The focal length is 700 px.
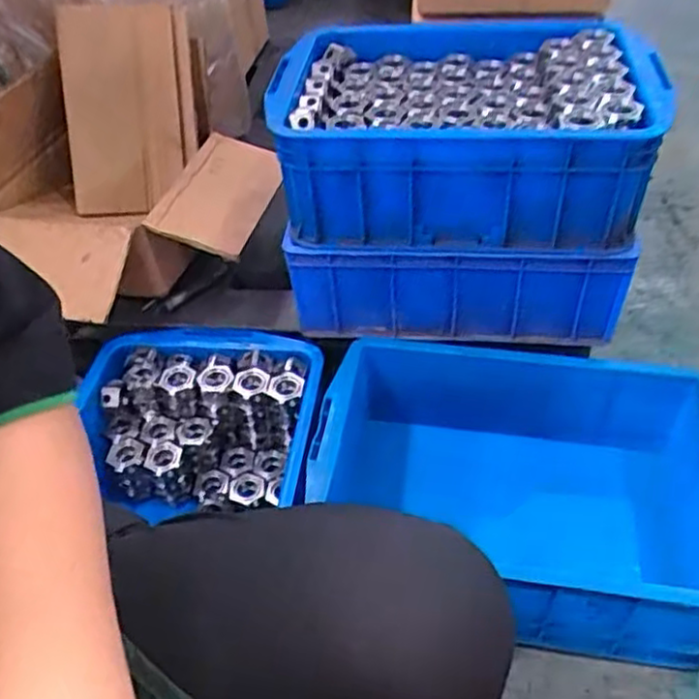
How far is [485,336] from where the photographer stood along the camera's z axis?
89.3 cm

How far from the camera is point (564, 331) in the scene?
863 millimetres

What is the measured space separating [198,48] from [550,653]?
96.1cm

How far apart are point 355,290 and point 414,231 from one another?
0.377 ft

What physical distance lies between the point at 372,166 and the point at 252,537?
1.593ft

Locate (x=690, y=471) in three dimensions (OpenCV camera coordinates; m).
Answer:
(0.400, 0.144, 0.817)

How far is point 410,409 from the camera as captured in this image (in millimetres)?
965

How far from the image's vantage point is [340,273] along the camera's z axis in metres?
0.851

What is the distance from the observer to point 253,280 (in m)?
1.043

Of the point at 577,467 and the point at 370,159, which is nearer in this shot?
the point at 370,159

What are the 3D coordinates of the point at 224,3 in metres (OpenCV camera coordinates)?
(-0.228, -0.629, 1.265)

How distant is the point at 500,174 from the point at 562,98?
122 mm

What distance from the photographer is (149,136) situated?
3.629 feet

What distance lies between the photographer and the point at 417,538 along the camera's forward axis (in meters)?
0.343

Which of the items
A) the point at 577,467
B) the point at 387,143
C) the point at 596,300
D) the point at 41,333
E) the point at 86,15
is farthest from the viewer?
the point at 86,15

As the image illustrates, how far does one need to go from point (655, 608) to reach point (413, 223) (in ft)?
1.543

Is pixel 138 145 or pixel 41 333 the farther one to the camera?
pixel 138 145

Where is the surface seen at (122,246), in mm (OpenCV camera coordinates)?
(-298, -136, 915)

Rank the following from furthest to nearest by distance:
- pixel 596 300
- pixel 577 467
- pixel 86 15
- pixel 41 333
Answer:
pixel 86 15 → pixel 577 467 → pixel 596 300 → pixel 41 333

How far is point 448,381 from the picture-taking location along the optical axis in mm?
923

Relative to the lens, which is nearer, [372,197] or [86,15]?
[372,197]

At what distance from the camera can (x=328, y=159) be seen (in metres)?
0.740

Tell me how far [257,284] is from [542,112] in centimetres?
46.3
